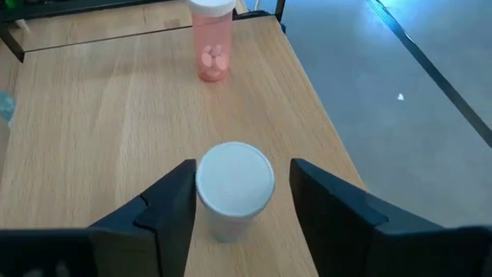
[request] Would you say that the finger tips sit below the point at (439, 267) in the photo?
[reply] no
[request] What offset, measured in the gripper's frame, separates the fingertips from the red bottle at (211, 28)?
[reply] left: 0.016 metres; up: 0.049 metres; forward: 0.068 metres
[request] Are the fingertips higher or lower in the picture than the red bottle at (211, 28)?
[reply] lower
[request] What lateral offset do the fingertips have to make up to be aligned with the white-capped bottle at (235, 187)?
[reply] left: 0.006 metres
